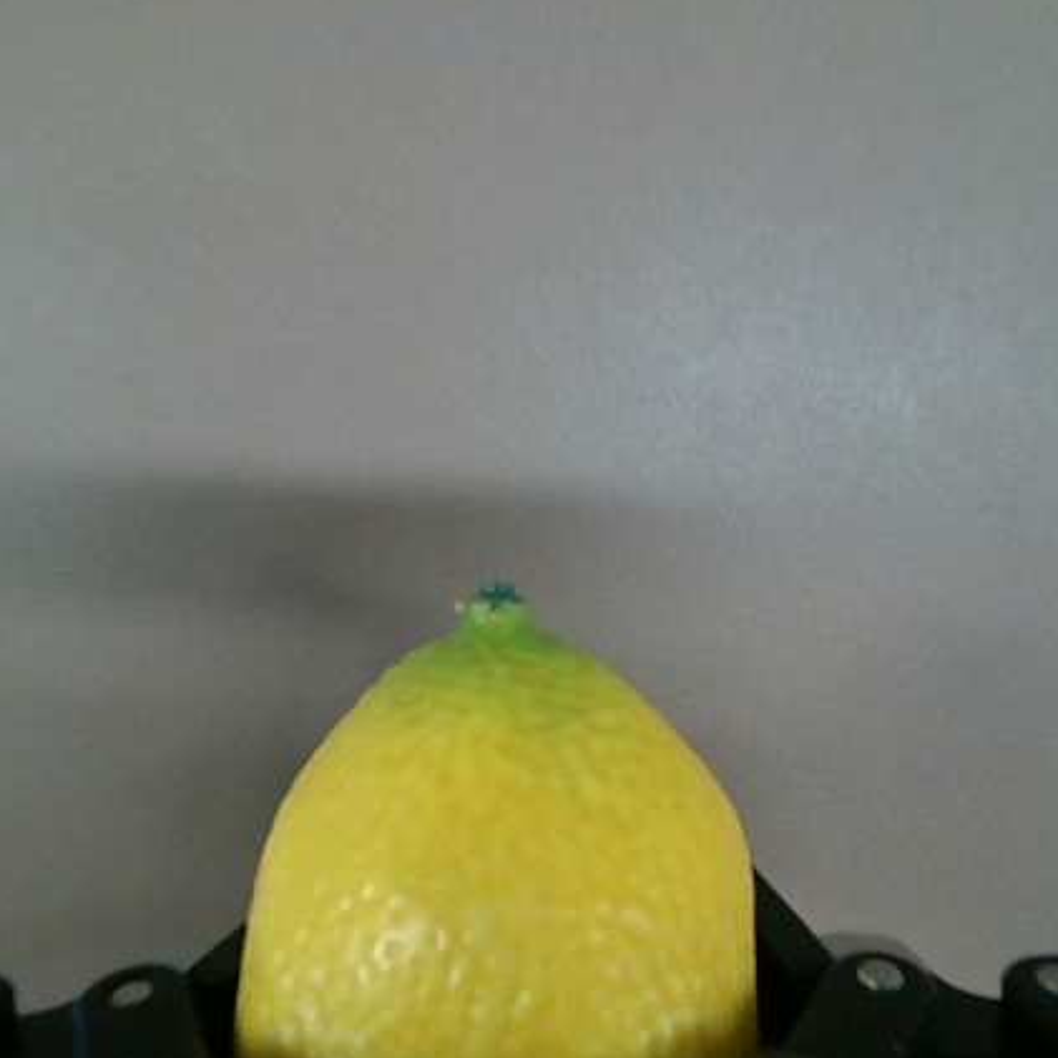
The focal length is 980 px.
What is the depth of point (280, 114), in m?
0.24
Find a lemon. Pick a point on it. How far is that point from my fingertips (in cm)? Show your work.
Where the fingertips would meet: at (537, 865), depth ~ 16.4 cm
Lemon: at (503, 898), depth ~ 9.0 cm
Ahead = object depth - fingertip depth = 9.0 - 16.4 = -7.4 cm
Right of the fingertips ~ 0.2 cm
Down from the fingertips ~ -2.4 cm
Total distance = sqrt(ahead**2 + right**2 + down**2) = sqrt((-7.4)**2 + 0.2**2 + (-2.4)**2) = 7.8 cm
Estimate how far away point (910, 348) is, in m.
0.24
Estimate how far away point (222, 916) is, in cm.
25.4
